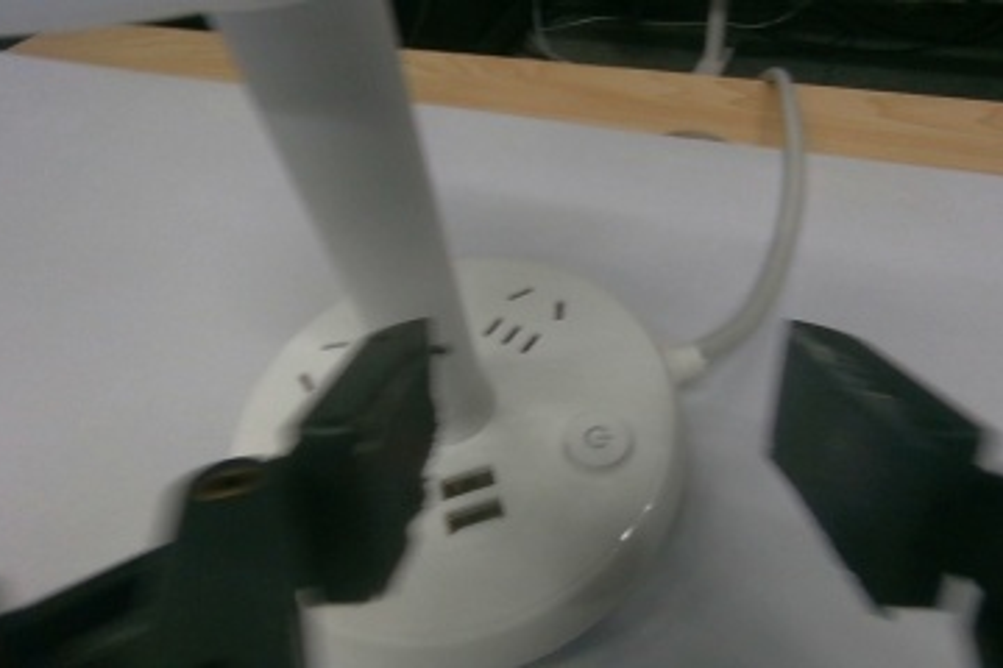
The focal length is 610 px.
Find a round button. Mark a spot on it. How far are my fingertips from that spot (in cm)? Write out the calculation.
Where the fingertips would meet: pixel (593, 368), depth ~ 11.2 cm
Round button: pixel (597, 438), depth ~ 14.7 cm
Ahead = object depth - fingertip depth = 14.7 - 11.2 = 3.5 cm
Right of the fingertips ~ 0.4 cm
Down from the fingertips ~ 1.9 cm
Straight-line distance = sqrt(ahead**2 + right**2 + down**2) = sqrt(3.5**2 + 0.4**2 + 1.9**2) = 4.0 cm
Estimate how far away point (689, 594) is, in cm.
15.1
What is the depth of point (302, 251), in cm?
25.1
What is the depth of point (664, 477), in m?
0.142
